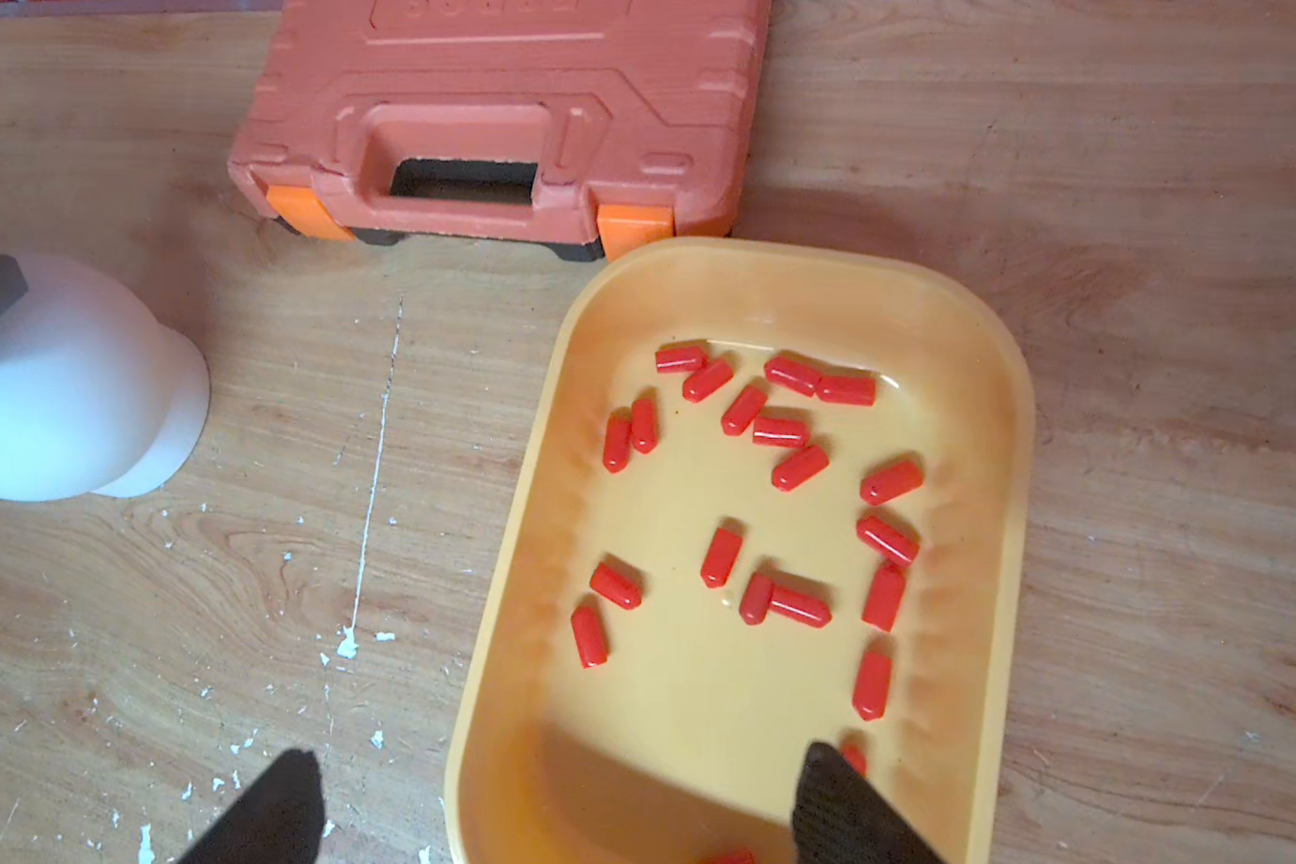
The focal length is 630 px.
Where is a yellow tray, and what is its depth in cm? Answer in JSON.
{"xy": [618, 769], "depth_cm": 27.0}
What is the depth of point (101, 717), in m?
0.344
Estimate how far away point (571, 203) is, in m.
0.286
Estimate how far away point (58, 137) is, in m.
0.482
